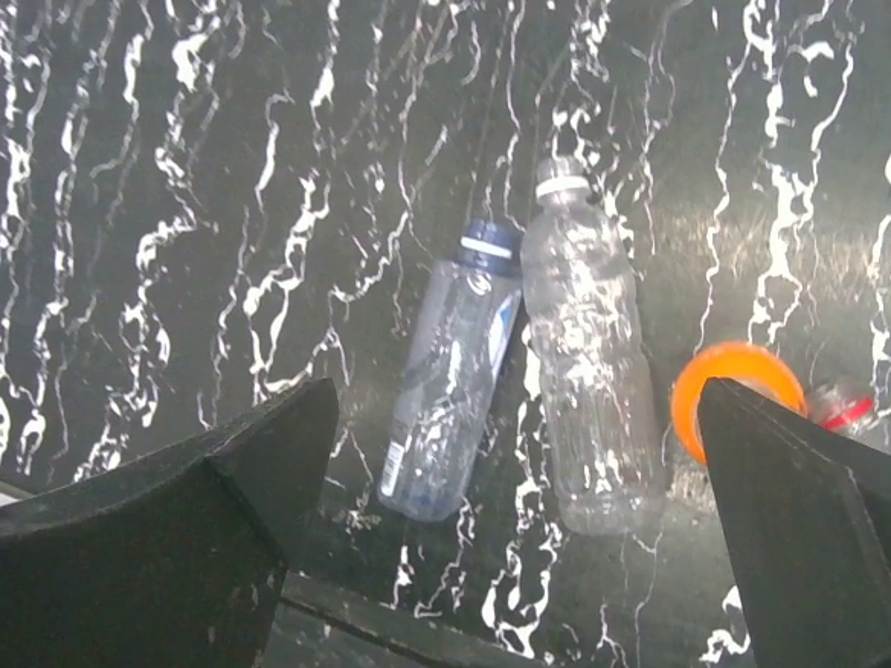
Question: Is nudging the orange-yellow cap at (740, 362) to the right in the camera frame the way to close the gap between it and the gripper?
Answer: No

Question: From the camera's point of view, which way should the gripper move to reach the orange-yellow cap at (740, 362), left or right?
Answer: Right

